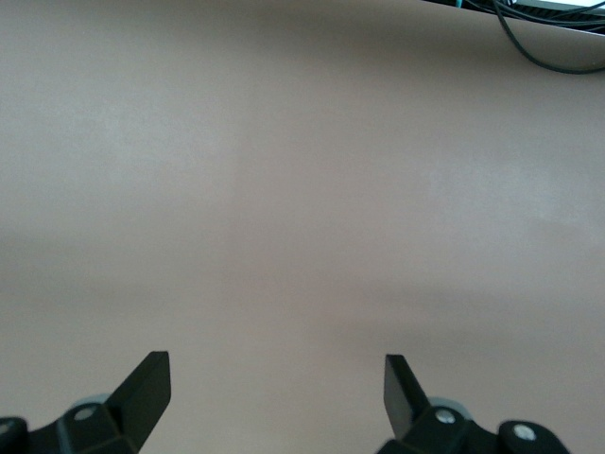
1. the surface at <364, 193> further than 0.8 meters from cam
Nope.
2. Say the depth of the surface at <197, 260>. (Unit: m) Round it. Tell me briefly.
About 0.55 meters.
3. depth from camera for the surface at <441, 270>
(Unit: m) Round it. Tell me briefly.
Close to 0.57 meters.
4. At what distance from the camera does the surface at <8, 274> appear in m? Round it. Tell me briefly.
Looks like 0.55 meters.
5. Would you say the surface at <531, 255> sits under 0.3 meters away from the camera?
Nope.
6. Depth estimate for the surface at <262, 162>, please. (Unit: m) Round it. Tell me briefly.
Estimated at 0.54 meters.
